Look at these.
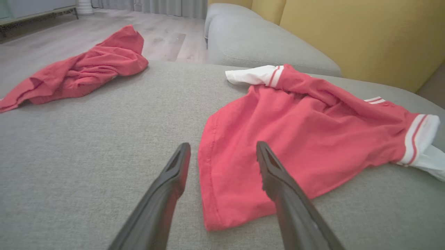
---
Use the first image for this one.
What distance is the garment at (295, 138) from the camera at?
22.3 centimetres
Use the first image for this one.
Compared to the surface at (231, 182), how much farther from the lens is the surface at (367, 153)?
3.2 centimetres
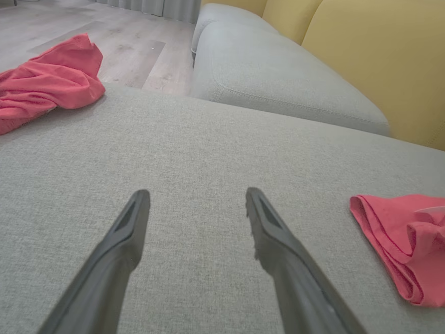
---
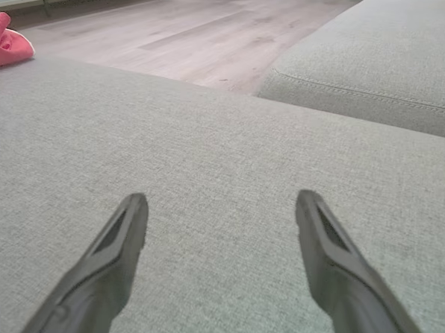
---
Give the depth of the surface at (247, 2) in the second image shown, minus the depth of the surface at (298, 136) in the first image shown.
225.5 centimetres
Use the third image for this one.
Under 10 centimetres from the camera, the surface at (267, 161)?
no
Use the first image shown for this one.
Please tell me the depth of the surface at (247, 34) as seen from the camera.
82.9 centimetres
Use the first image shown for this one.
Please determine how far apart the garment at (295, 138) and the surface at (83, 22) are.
299.0 centimetres
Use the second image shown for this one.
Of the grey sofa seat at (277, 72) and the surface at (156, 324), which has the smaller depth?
the surface at (156, 324)
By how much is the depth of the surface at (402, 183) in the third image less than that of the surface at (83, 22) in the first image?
185.0 centimetres
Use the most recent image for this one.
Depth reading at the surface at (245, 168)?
23.1 centimetres
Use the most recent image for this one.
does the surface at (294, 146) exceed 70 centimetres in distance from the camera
no
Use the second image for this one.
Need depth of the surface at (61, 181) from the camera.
21.0 centimetres
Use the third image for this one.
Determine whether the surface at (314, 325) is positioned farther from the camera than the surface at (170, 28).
no
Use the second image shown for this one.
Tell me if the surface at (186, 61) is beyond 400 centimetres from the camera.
no
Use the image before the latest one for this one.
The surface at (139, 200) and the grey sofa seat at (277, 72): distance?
74.6 centimetres
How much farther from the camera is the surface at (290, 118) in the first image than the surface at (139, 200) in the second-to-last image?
14.7 centimetres
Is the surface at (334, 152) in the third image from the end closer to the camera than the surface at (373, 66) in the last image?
yes
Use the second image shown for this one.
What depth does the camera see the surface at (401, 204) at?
27.4 centimetres
